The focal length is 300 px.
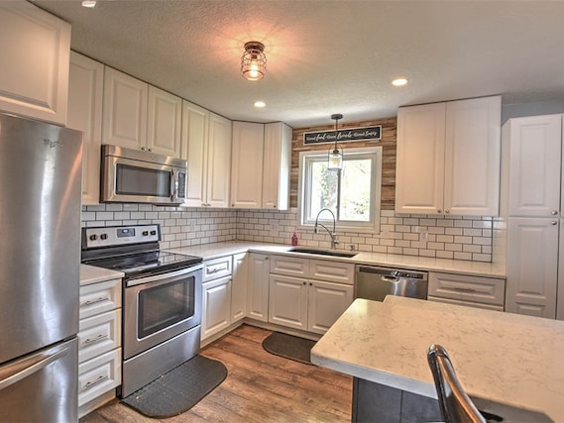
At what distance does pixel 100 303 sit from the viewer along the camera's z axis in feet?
6.18

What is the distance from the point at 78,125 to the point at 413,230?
3.13 meters

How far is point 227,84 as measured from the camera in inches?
98.9

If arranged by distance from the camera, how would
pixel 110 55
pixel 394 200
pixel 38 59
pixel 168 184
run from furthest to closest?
pixel 394 200 > pixel 168 184 > pixel 110 55 > pixel 38 59

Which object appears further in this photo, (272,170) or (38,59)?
(272,170)

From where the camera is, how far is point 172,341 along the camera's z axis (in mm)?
2399

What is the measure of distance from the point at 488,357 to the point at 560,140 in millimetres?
2070

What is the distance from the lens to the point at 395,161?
3190mm

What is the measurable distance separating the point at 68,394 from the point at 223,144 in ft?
8.59

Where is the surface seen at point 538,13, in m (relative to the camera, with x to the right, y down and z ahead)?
(1.29, -1.00, 1.54)

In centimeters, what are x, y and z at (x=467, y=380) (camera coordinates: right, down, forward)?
(50, 46, 83)

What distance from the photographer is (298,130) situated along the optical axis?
12.6ft

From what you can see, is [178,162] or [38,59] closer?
[38,59]

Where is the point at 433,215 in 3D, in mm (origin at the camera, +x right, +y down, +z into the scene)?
(1526, 40, 3059)

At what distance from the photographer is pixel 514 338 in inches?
43.8

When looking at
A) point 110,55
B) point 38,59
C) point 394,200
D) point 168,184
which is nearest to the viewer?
point 38,59

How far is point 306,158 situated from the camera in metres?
3.80

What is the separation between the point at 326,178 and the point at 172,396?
272cm

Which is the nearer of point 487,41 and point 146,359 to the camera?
point 487,41

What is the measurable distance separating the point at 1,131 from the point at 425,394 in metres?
1.93

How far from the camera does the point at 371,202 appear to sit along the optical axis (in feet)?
11.4

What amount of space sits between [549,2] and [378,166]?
2.00m

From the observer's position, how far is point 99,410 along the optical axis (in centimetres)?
194
